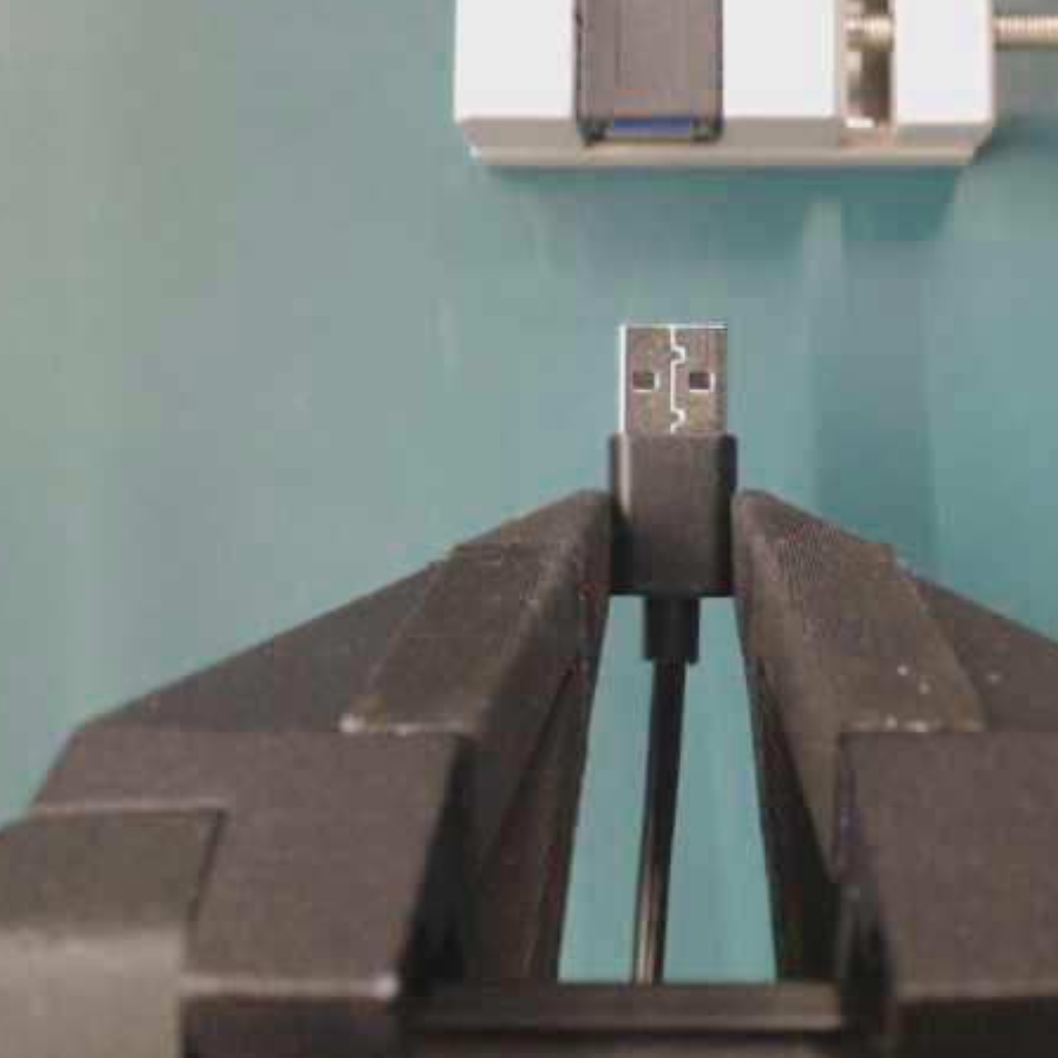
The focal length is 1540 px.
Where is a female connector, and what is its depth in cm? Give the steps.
Pixel: (648, 36)
Edge pixels: (577, 41), (721, 41)
Span in the image = 721 - 577 = 144 px
Actual span ≈ 1.6 cm
Depth = focal length × actual span / span in the image = 1540 × 1.6 / 144 = 17.1 cm
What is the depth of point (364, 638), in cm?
10.2
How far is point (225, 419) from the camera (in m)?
0.20
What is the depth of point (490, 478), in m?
0.20
